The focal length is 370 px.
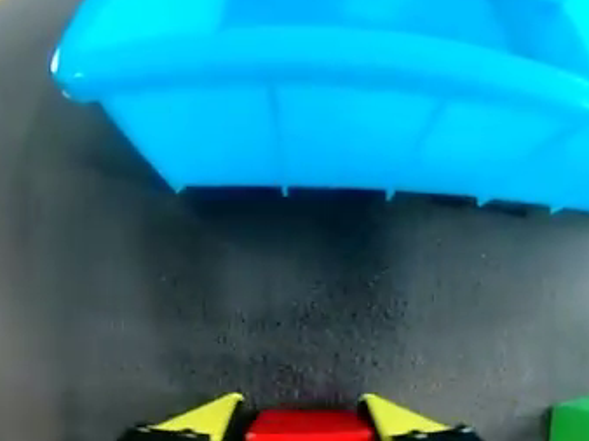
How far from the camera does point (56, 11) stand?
17.4 cm

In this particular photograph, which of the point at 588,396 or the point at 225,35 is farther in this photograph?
the point at 588,396

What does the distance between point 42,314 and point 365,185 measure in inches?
4.94

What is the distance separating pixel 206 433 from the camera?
75 mm

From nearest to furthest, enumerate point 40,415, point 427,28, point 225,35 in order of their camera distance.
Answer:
point 225,35
point 40,415
point 427,28

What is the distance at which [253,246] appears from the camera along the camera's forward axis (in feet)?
0.385

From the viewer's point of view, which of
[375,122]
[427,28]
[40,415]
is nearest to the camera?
[375,122]

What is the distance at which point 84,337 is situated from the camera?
10.9cm

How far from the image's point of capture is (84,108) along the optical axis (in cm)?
14.1

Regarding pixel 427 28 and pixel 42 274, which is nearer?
pixel 42 274

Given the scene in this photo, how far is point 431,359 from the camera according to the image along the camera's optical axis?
0.340 ft

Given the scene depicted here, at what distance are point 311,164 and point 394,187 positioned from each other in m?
0.030

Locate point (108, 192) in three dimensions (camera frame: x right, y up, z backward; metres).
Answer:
(-0.070, 0.012, -0.126)

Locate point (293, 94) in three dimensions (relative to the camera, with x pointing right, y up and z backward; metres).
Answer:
(0.000, 0.025, -0.070)

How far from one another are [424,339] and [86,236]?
12.4 centimetres

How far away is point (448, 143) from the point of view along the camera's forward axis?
3.28 inches

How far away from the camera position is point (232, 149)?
0.308 feet

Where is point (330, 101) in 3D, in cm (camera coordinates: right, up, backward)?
(0.7, 2.4, -7.1)

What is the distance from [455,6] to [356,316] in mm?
158

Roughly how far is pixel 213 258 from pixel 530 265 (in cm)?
11.2

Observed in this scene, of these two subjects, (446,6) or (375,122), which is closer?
(375,122)

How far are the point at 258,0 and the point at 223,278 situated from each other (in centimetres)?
12.4

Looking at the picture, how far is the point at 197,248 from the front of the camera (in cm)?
11.8
